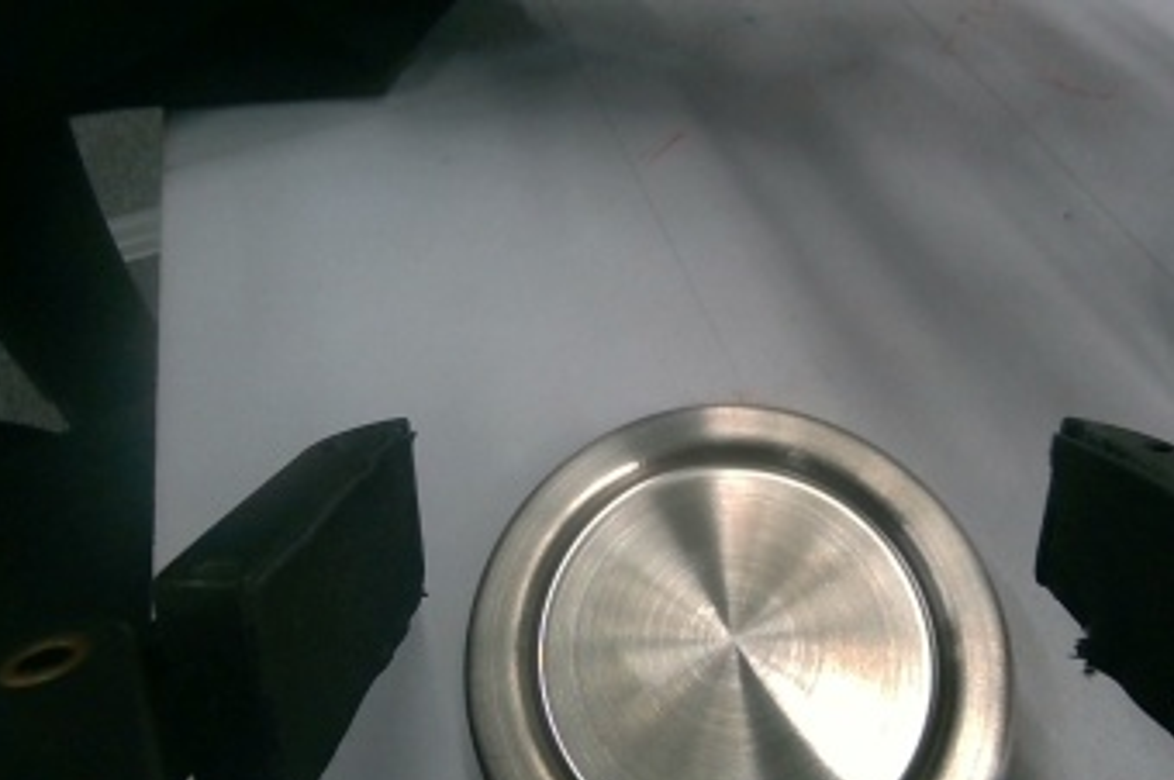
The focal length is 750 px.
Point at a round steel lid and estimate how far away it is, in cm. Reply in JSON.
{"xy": [740, 650], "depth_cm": 9.9}
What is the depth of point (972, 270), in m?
0.156
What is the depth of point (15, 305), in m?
0.320
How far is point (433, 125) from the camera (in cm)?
18.7
